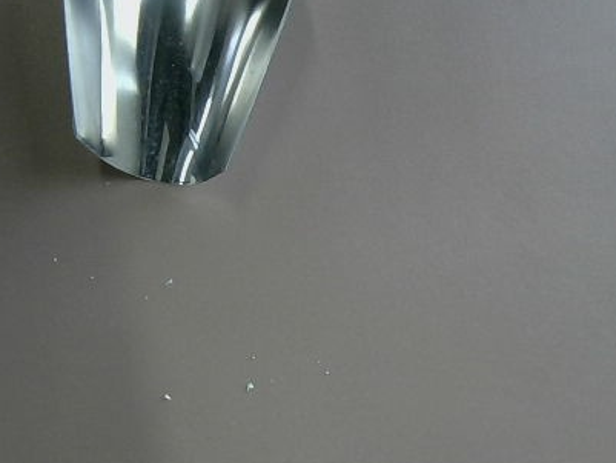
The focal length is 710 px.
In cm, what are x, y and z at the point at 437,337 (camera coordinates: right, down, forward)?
(6.4, 5.3, 34.8)

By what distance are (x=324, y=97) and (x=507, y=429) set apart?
0.188 meters

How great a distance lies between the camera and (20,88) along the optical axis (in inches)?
13.29

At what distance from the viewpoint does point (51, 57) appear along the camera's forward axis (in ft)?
1.107

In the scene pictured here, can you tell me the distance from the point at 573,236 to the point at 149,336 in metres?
0.213

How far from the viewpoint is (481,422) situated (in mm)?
350

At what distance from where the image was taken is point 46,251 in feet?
1.117

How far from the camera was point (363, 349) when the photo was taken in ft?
1.138

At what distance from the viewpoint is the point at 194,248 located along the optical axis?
0.343 m

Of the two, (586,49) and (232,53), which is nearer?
(232,53)

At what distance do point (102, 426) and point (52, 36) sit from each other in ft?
0.606

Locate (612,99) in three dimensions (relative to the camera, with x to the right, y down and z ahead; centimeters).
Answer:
(15.0, -6.5, 34.6)

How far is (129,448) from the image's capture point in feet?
1.132

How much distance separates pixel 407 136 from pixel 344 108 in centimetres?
3.3

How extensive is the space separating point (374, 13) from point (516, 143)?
94 mm

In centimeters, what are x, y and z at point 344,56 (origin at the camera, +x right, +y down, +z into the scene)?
(1.8, -8.4, 34.2)

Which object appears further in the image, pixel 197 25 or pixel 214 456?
pixel 214 456

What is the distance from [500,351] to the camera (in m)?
0.349

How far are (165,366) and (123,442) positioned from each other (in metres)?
0.042

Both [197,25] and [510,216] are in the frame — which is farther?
[510,216]

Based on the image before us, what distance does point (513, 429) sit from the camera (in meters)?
0.351
